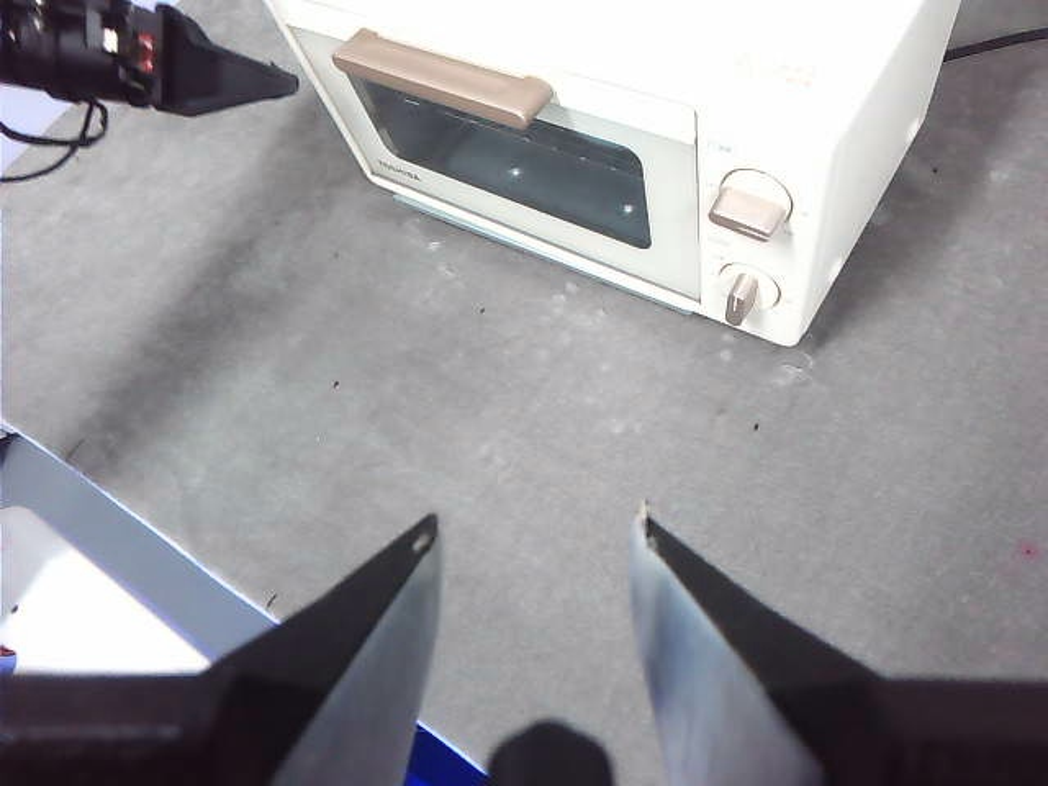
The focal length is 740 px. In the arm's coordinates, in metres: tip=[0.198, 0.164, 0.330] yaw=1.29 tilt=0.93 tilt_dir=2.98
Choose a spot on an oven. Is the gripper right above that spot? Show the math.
Oven: at (655, 115)
Spot straight below the gripper: (624, 740)
Offset right in the image ≈ 0.038 m
Offset up in the image ≈ 0.249 m
Image right, in the arm's axes = (cos(yaw), sin(yaw)) = (cos(1.29), sin(1.29)) = (0.277, 0.961)
Image up, in the arm's axes = (-sin(yaw), cos(yaw)) = (-0.961, 0.277)
Move = offset right * image right + offset up * image up = 0.038 * (0.277, 0.961) + 0.249 * (-0.961, 0.277) = (-0.229, 0.105) m
Target = tip + move = (0.198, 0.164) + (-0.229, 0.105) = (-0.031, 0.269) m
Distance to move = sqrt((-0.229)^2 + 0.105^2) = 0.252 m
Lined up (within 0.02 m)? 0.252 >= 0.02, so no
